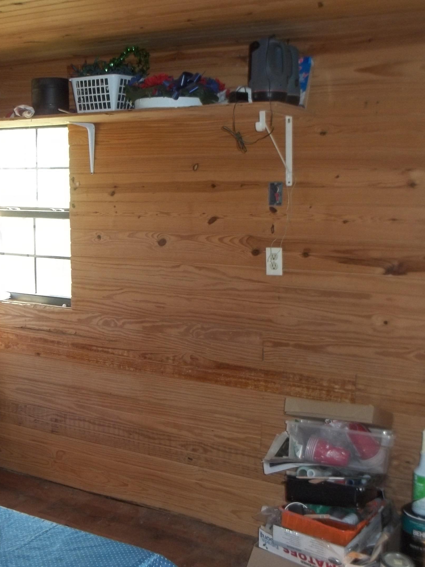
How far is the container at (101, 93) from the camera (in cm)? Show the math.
Opposite edges: (69, 81), (132, 76)
Real size: about 25.8 cm
Size in pixels = sqrt((132 - 69)^2 + (81 - 76)^2) = 63 px
Focal length: about 720 px
Distance = focal length * real size / size in pixels = 720 * 25.8 / 63 = 294.9 cm
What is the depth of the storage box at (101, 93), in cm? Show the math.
Opposite edges: (70, 81), (132, 76)
Real size: about 25.7 cm
Size in pixels = sqrt((132 - 70)^2 + (81 - 76)^2) = 62 px
Distance = focal length * real size / size in pixels = 720 * 25.7 / 62 = 298.5 cm
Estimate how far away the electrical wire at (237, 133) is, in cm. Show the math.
Opposite edges: (233, 105), (269, 136)
Real size: about 16.4 cm
Size in pixels = sqrt((269 - 233)^2 + (136 - 105)^2) = 48 px
Distance = focal length * real size / size in pixels = 720 * 16.4 / 48 = 246.0 cm
